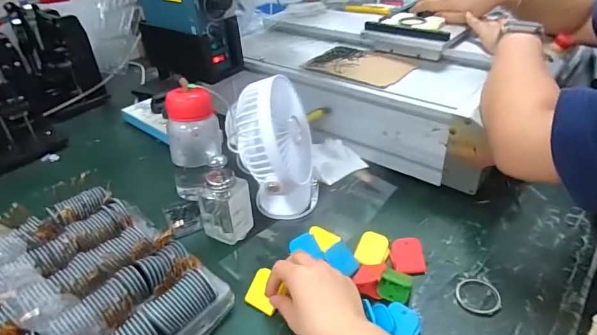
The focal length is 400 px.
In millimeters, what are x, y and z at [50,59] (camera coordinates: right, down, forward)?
(-545, -238, 872)

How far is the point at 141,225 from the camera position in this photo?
53.2cm

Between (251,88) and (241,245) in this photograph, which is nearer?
(251,88)

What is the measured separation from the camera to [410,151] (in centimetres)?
59.1

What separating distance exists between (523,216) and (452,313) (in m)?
0.21

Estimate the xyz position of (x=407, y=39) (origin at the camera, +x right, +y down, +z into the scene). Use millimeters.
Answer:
(182, -214, 670)

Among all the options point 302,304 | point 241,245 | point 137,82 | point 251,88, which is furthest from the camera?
point 137,82

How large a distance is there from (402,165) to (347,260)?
0.19 meters

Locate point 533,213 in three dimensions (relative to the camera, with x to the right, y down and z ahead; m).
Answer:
(0.332, 0.066, 0.564)

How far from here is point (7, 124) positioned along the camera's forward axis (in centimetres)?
76.9

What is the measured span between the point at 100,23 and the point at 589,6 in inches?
42.84

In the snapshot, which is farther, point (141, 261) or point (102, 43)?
point (102, 43)

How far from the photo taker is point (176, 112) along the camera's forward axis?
566 mm

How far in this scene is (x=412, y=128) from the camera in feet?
1.87

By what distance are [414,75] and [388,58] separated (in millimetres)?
73

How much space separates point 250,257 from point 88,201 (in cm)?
23.9

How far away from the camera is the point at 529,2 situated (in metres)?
0.76

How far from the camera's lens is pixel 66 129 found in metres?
0.83

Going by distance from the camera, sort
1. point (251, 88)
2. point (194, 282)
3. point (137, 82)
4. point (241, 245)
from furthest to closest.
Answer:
point (137, 82) > point (241, 245) > point (251, 88) > point (194, 282)

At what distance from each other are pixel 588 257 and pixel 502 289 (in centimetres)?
12.7

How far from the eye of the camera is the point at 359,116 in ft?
2.05

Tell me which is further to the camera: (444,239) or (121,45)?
(121,45)

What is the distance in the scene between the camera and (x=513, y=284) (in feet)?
1.53
